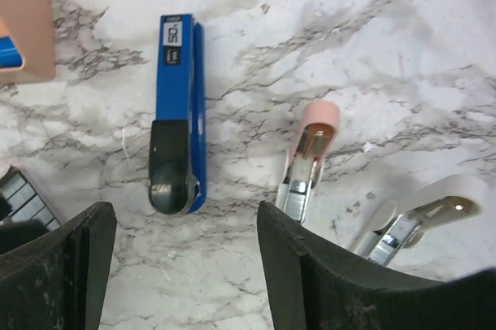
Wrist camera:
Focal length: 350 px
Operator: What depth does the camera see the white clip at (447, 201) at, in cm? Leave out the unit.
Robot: 20.5
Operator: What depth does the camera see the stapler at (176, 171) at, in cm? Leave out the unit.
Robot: 23.3
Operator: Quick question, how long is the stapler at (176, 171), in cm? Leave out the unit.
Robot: 14.1
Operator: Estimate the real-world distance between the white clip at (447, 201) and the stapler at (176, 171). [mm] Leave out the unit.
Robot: 164
